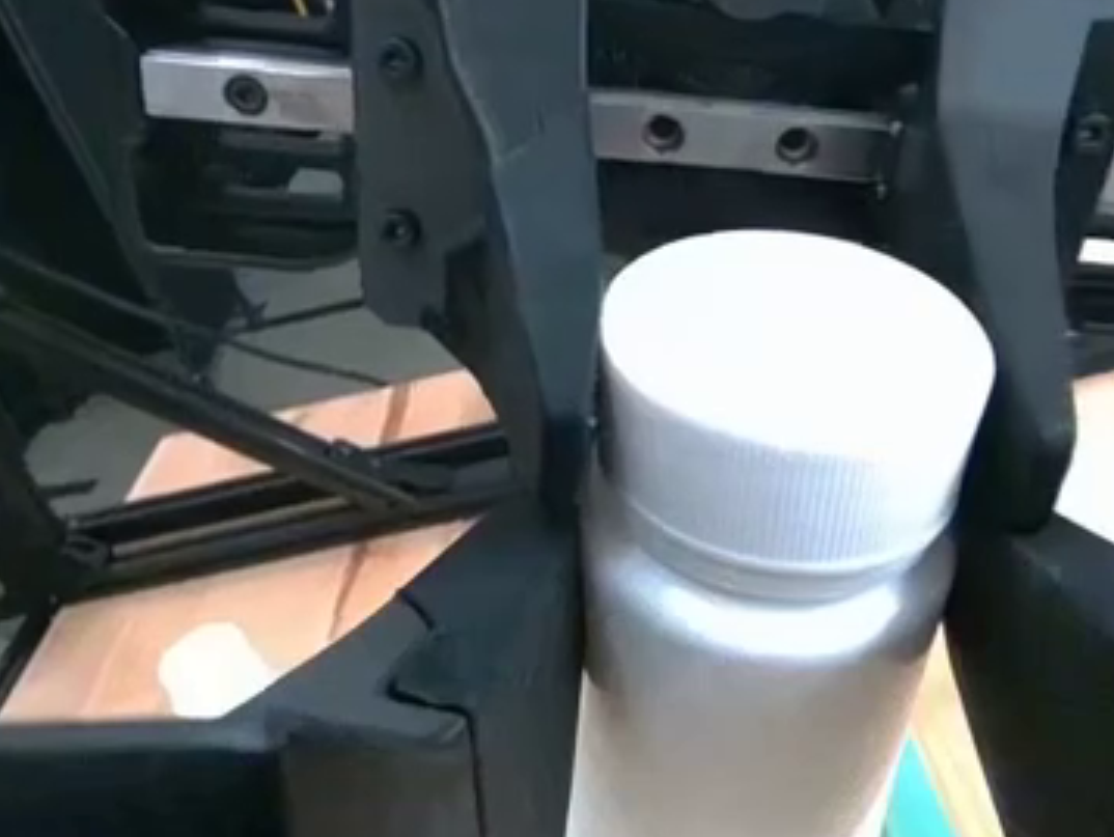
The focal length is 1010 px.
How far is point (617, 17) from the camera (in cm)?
14.4
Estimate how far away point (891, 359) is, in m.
0.081
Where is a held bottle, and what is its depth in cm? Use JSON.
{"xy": [791, 518], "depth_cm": 7.5}
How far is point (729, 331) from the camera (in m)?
0.083
